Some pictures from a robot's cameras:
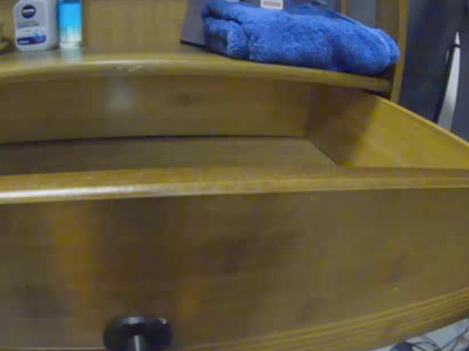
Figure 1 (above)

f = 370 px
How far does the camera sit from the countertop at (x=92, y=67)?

10.5 inches

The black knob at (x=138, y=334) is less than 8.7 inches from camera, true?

yep

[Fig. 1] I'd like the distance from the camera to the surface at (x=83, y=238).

4.0 inches

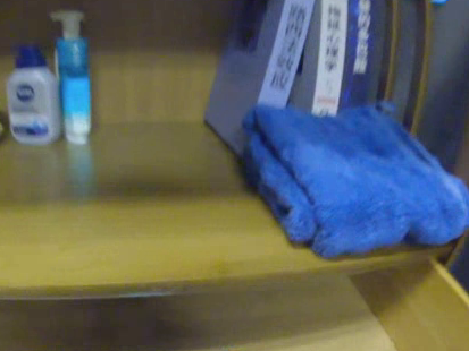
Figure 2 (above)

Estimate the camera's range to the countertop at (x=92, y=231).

9.9 inches

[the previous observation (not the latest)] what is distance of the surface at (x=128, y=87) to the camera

14.6 inches

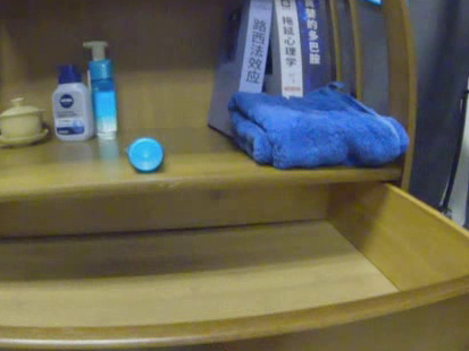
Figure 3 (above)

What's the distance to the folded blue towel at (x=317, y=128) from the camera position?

12.9 inches

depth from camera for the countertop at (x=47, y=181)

11.1 inches

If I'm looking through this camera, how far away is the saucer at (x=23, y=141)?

18.9 inches

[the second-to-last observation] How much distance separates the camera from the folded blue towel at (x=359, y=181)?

10.4 inches

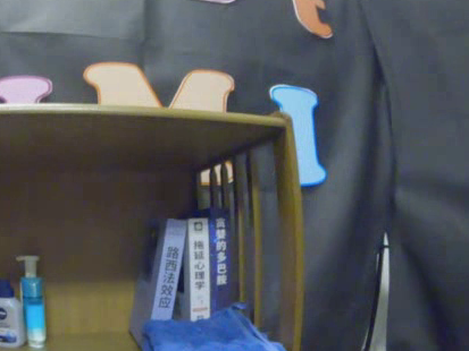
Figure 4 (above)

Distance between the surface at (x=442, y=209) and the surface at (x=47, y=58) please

46.8 inches

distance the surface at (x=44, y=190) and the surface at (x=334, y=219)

29.2 inches

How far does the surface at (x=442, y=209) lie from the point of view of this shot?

41.1 inches

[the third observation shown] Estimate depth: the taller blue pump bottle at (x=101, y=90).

20.7 inches

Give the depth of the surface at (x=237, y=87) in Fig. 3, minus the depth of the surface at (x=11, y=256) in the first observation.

17.0 inches

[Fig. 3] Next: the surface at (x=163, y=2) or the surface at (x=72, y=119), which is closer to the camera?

the surface at (x=72, y=119)

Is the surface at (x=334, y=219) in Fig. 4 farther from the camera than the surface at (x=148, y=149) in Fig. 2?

yep

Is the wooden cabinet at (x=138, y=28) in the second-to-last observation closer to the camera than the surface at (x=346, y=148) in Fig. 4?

yep

